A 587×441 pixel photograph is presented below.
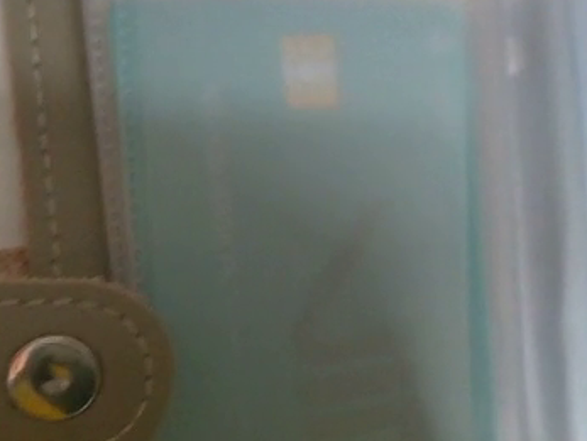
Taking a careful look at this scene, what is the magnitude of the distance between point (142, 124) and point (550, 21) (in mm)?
72

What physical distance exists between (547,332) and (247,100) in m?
0.061

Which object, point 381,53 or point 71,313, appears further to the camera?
point 381,53

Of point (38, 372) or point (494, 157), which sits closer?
point (38, 372)

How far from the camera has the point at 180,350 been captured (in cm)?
9.5

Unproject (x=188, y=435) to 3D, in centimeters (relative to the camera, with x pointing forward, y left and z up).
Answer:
(9.5, 1.5, -3.1)

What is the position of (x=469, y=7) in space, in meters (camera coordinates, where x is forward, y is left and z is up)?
(0.114, -0.030, 0.036)

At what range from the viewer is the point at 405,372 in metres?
0.101

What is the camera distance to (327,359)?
0.099 meters

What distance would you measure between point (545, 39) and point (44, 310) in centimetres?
9.1

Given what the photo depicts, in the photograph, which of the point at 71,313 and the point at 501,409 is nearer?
the point at 71,313

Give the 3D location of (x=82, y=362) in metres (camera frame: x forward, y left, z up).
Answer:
(0.085, 0.027, -0.018)

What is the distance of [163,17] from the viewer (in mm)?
99

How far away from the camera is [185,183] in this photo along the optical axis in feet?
0.318

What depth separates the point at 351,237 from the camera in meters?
0.101

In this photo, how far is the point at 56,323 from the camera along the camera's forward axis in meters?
0.084

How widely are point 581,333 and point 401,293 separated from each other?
0.035 metres

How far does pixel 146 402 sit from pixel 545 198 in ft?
0.231

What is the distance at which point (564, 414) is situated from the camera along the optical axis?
0.357 feet

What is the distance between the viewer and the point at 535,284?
0.353 ft
